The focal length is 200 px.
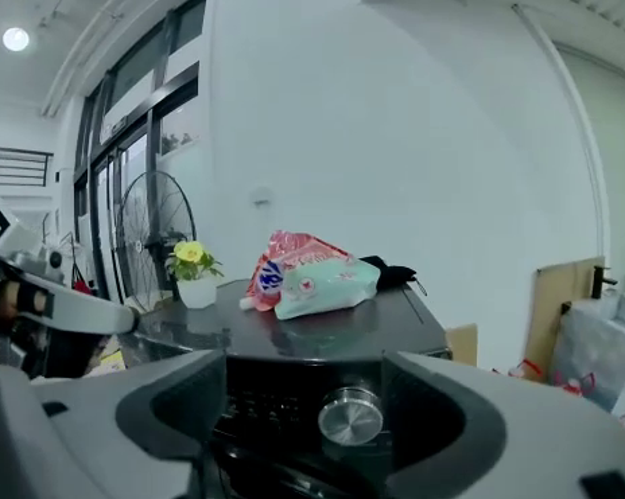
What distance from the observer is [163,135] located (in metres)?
1.54

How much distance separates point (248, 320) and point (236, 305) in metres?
0.11

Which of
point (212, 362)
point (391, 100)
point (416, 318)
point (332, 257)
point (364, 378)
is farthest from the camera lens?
point (391, 100)

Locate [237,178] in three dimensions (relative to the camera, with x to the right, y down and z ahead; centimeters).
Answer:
(-40.8, -39.7, 104.3)

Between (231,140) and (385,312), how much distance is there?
1186 mm

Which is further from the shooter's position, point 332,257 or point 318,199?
point 318,199

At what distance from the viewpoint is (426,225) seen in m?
0.84

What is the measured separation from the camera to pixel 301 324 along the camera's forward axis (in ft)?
0.93

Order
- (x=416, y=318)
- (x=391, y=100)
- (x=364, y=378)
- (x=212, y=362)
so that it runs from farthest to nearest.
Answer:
(x=391, y=100)
(x=416, y=318)
(x=364, y=378)
(x=212, y=362)

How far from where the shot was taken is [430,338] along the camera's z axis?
0.19m

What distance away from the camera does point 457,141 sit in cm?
76.8

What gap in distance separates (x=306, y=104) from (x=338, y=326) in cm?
107.2

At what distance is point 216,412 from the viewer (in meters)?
0.07

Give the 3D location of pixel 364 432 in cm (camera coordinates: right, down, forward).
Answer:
(5.4, 18.0, 15.7)

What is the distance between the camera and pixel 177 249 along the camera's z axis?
39.0 centimetres

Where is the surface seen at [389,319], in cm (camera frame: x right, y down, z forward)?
(10.5, 9.4, 25.9)

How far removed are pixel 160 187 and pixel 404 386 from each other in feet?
7.05

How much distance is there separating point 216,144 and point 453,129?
125.6cm

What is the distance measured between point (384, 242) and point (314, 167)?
48.3 centimetres

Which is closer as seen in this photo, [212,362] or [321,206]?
[212,362]

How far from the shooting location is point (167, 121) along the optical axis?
4.992 feet

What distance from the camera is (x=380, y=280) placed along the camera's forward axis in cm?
44.6

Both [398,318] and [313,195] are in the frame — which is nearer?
[398,318]
